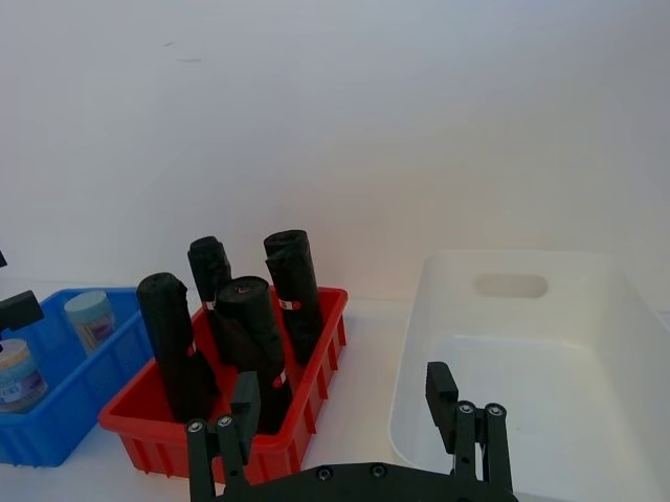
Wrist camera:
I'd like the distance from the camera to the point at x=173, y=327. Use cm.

Approximately 37.2cm

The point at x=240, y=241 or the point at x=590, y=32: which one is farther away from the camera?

The point at x=240, y=241

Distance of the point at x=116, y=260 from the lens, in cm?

Approximately 72.1cm

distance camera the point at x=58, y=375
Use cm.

Approximately 53.2cm

